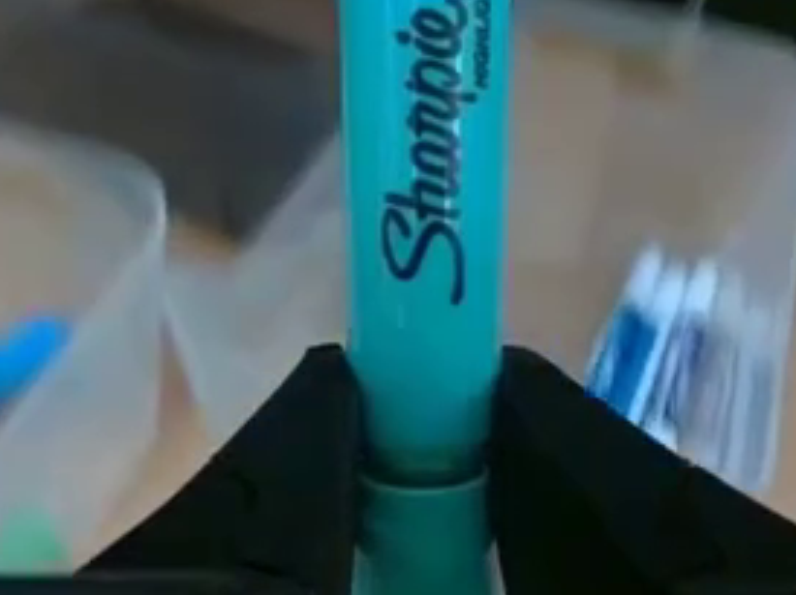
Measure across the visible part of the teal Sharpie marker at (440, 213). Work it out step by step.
Real size ~ 1.5 cm
Edges: (347, 213), (504, 213)
Size in the image = 504 - 347 = 157 px
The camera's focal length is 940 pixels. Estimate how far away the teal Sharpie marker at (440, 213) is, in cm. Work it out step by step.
Depth = focal length * real size / size in the image = 940 * 1.5 / 157 = 9.0 cm
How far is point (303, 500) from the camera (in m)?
0.069
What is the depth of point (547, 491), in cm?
7.7
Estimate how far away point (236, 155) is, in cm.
31.3
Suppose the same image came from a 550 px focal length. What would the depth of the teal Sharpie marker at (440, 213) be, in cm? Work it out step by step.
Depth = focal length * real size / size in the image = 550 * 1.5 / 157 = 5.3 cm
